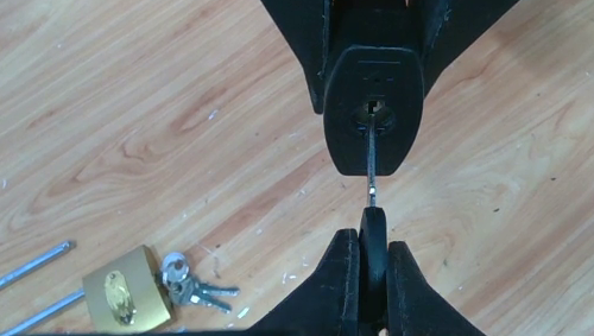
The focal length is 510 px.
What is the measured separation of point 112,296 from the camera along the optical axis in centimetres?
34.3

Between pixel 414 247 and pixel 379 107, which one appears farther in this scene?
pixel 414 247

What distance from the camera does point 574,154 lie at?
0.320 meters

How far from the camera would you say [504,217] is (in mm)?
315

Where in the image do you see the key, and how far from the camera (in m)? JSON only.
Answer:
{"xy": [372, 168], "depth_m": 0.162}

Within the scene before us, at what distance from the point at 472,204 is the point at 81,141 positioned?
0.297m

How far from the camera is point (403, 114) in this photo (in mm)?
151

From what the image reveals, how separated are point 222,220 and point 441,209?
0.490 feet

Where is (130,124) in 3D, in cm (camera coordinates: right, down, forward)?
(-12.5, -3.3, 41.8)

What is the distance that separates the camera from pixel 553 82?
0.345 metres

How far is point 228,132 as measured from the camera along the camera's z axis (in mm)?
393

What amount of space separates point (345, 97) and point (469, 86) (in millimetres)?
242

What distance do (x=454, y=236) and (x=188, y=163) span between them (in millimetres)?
198

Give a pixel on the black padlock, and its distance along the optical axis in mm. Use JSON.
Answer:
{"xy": [374, 115], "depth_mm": 154}

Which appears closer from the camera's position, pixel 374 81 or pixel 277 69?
pixel 374 81

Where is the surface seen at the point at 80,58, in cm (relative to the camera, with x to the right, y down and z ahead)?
(-17.6, -9.0, 45.8)

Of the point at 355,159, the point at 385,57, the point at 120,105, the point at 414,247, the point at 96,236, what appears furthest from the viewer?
the point at 120,105

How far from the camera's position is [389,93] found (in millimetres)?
146

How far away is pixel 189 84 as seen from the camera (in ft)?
1.379
